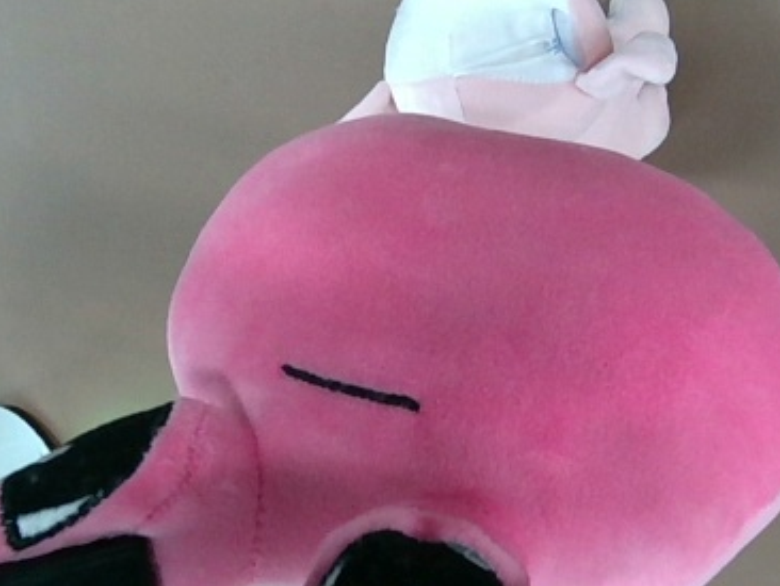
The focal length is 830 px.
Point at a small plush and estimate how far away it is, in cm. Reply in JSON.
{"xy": [506, 45], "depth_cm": 33.7}
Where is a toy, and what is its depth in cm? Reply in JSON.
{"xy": [493, 371], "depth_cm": 17.5}
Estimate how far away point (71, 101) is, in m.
0.702
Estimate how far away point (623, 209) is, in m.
0.192
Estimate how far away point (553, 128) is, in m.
0.364
